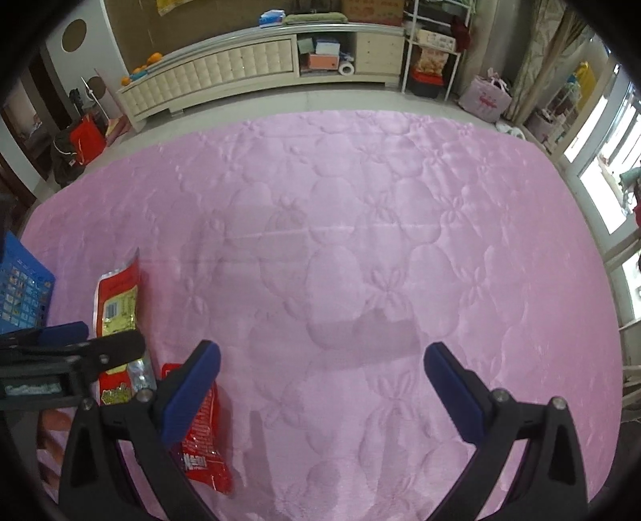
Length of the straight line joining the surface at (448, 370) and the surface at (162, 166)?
It comes to 337 millimeters.
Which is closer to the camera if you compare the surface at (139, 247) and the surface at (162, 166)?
That would be the surface at (139, 247).
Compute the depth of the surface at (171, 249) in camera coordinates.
Looks like 186 millimeters.
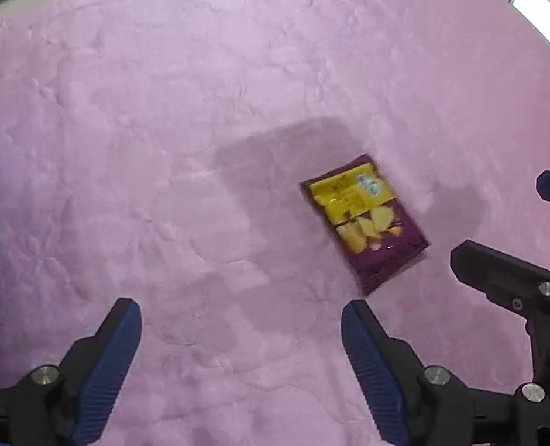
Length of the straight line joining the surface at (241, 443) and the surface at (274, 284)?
It comes to 83 millimeters.
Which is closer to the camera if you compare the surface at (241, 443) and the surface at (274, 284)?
That would be the surface at (241, 443).
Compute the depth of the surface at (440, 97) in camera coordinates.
Looks like 269 millimeters.
